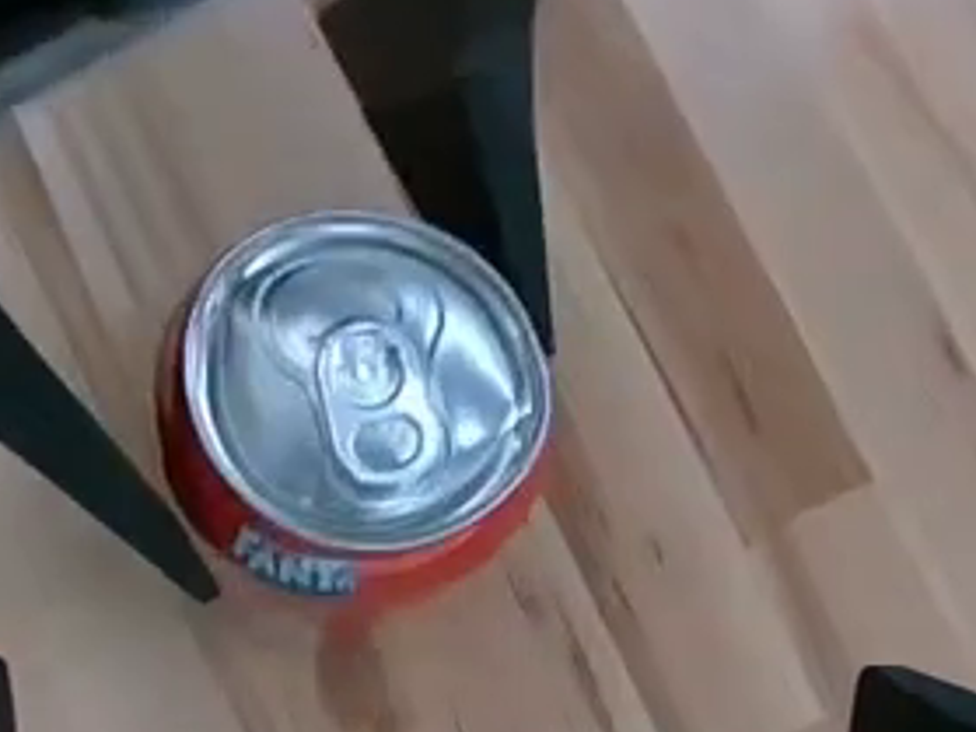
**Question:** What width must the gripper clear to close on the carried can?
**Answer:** 0.059 m

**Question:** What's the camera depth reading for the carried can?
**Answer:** 0.169 m

